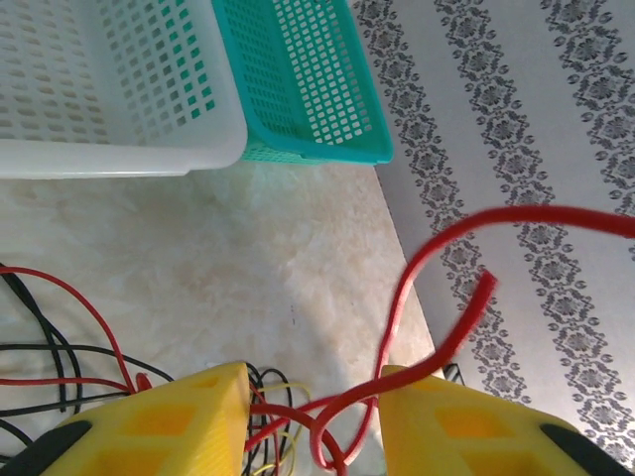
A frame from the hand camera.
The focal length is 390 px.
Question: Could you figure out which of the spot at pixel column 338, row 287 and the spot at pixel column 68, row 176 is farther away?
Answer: spot at pixel column 338, row 287

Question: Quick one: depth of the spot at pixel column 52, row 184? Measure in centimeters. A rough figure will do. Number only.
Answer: 27

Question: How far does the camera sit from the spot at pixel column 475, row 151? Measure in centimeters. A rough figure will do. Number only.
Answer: 65

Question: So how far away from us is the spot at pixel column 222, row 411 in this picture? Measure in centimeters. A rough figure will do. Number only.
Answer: 7

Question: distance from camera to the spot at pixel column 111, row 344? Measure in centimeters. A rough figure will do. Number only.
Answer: 25

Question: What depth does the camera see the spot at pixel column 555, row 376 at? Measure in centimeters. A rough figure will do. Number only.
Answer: 64

